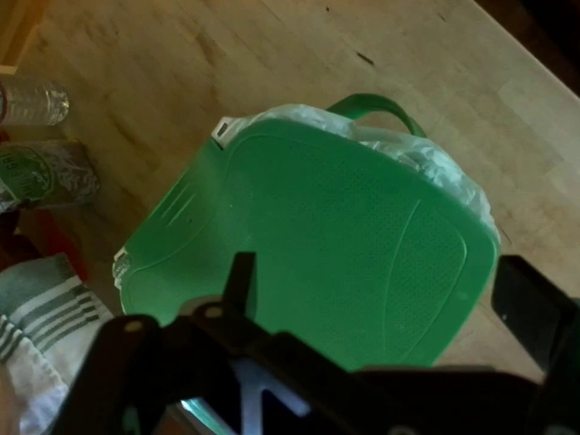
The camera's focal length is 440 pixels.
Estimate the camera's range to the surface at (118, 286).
33.7 centimeters
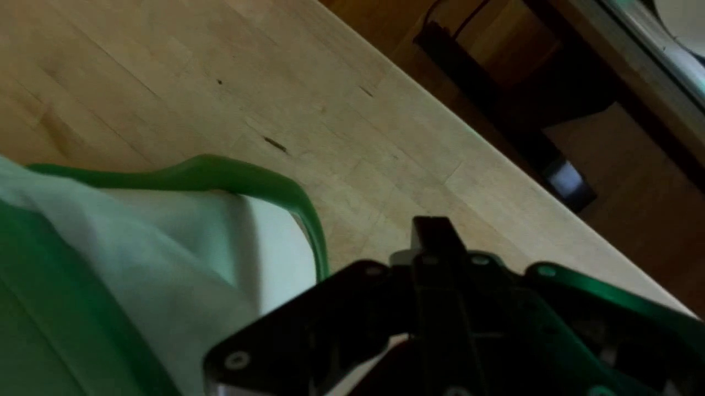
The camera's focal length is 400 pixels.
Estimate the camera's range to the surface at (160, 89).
32.6 centimeters
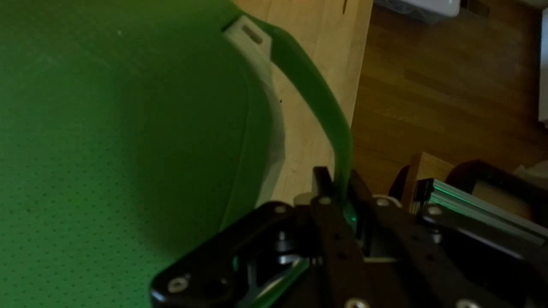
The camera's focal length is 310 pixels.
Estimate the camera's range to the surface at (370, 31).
150.5 centimeters
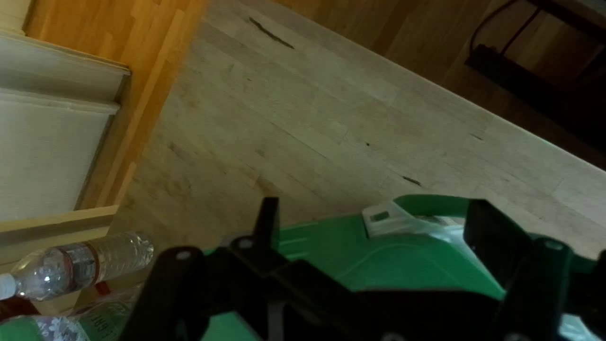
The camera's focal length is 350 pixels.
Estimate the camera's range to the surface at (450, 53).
121.9 centimeters
